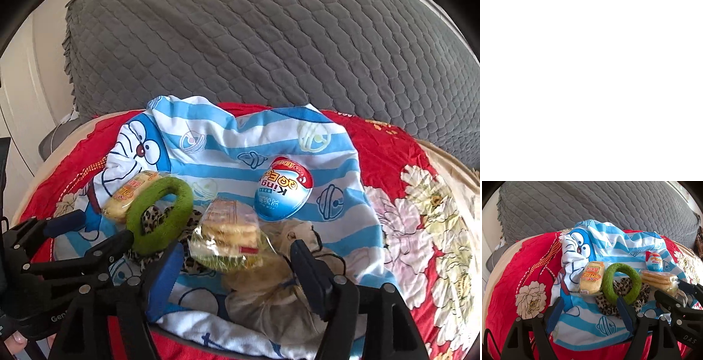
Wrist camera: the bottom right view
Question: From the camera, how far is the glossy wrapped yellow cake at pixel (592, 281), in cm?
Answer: 13.8 centimetres

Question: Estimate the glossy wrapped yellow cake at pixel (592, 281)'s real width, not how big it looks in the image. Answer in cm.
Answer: 3.6 centimetres

